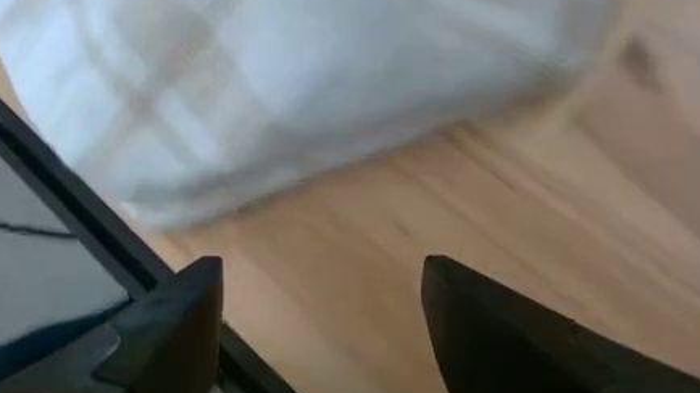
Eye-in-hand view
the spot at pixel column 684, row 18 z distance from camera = 5.3 inches.
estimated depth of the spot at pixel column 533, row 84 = 5.7 inches.
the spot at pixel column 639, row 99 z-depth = 5.5 inches.
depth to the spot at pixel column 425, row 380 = 6.1 inches.
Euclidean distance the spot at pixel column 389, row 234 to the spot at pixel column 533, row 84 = 2.2 inches.
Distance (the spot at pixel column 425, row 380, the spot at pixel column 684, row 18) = 4.5 inches.
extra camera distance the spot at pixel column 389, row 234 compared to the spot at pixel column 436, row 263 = 2.2 inches.
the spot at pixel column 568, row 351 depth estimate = 2.7 inches.
